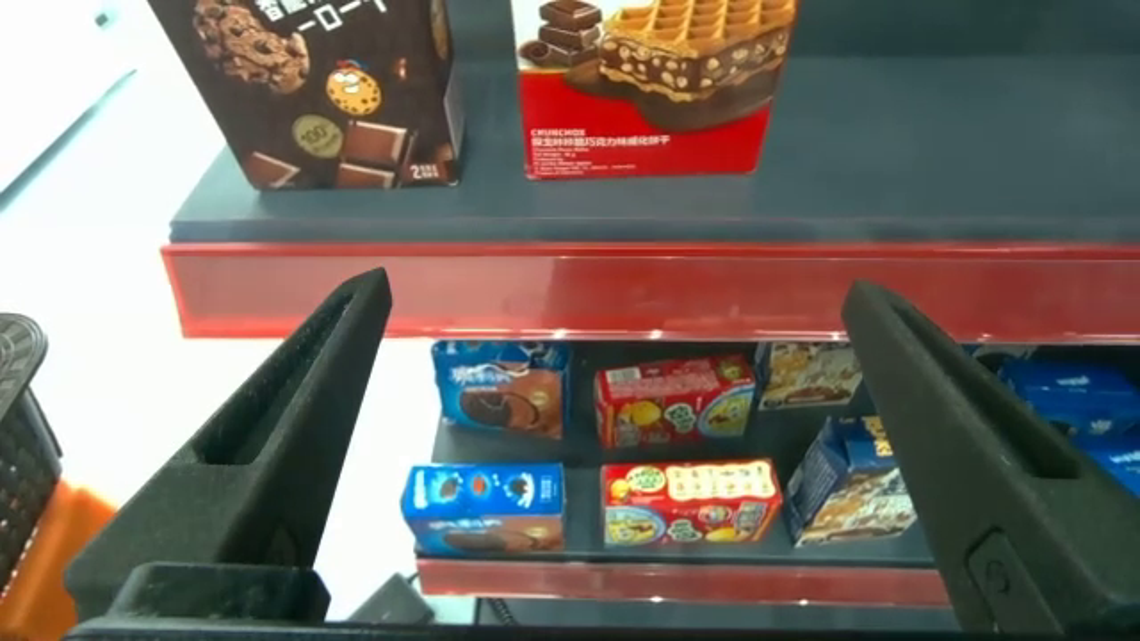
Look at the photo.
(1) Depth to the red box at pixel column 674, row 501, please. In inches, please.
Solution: about 20.0 inches
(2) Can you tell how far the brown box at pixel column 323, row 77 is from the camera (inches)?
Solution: about 10.0 inches
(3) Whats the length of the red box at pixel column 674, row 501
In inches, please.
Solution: about 6.1 inches
